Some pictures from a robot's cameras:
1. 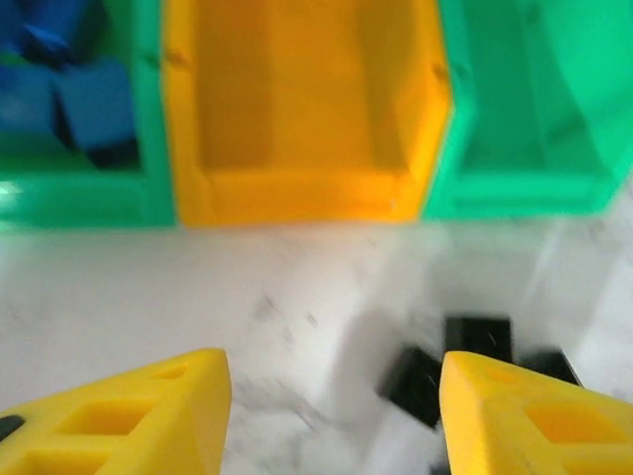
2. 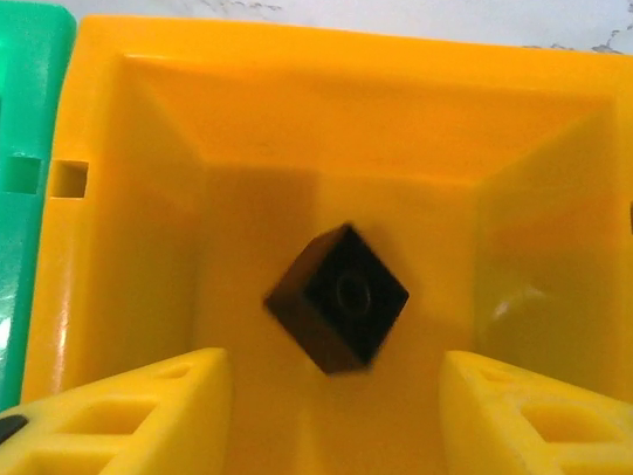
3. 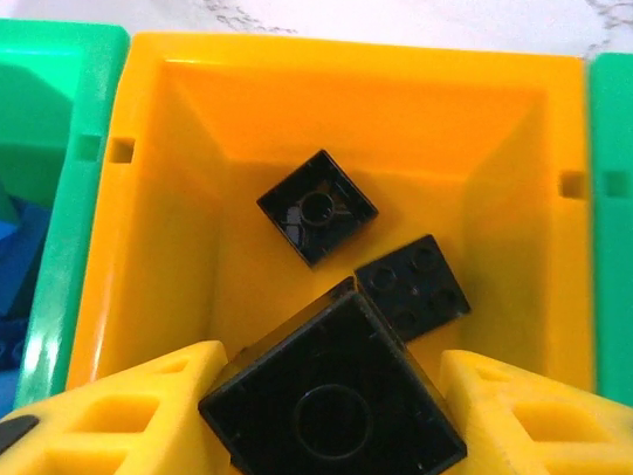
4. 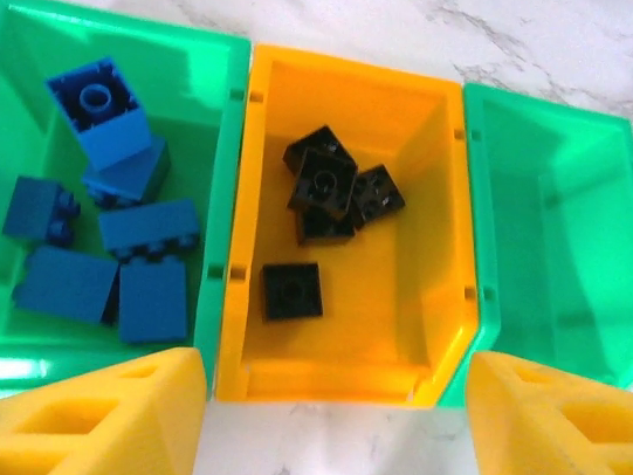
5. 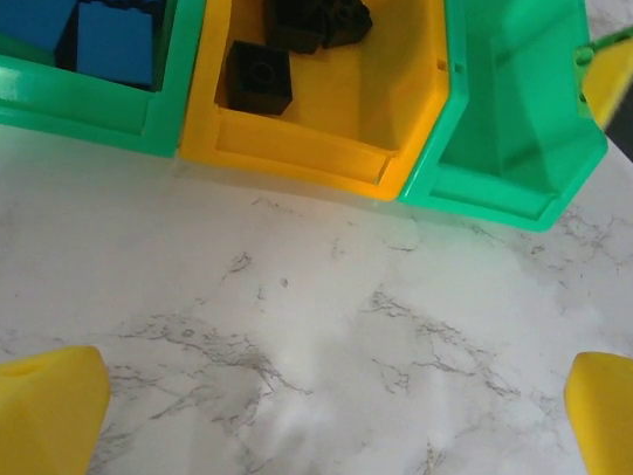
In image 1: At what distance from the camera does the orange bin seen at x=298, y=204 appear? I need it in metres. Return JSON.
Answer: {"answer_m": 0.224}
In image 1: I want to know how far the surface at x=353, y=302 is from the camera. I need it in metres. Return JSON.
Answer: {"answer_m": 0.258}
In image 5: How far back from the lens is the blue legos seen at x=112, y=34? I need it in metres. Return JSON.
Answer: {"answer_m": 0.213}
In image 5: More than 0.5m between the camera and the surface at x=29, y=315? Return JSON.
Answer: {"answer": false}
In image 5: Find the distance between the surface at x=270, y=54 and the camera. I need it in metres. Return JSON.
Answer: {"answer_m": 0.252}
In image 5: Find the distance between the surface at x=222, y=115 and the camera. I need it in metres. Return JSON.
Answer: {"answer_m": 0.211}
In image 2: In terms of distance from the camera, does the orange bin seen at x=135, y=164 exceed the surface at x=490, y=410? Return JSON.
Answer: {"answer": true}
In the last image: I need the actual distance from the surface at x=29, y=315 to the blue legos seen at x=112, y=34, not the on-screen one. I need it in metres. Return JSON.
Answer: {"answer_m": 0.133}
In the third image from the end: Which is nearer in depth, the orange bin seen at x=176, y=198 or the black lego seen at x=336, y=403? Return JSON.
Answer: {"answer": "black lego"}
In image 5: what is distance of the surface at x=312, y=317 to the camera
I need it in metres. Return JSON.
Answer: {"answer_m": 0.257}
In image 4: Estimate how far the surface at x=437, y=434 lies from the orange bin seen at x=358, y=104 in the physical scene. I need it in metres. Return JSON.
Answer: {"answer_m": 0.207}
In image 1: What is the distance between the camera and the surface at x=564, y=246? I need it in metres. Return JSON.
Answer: {"answer_m": 0.291}
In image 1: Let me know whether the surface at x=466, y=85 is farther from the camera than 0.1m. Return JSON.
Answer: {"answer": true}
